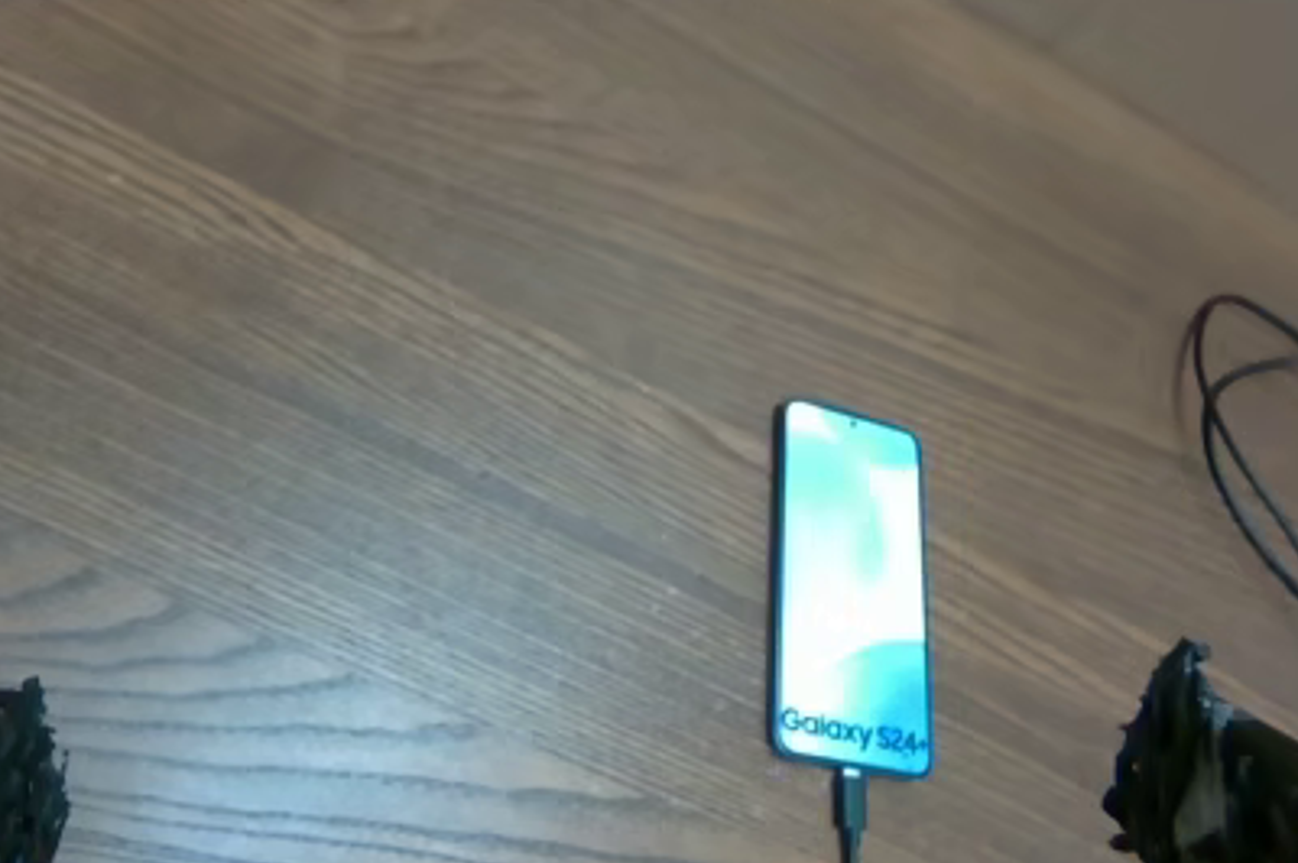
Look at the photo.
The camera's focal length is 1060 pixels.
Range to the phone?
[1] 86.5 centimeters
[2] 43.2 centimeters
[2] 43.2 centimeters

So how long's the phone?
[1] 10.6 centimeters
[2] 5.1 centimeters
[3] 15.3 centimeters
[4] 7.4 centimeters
[3] 15.3 centimeters

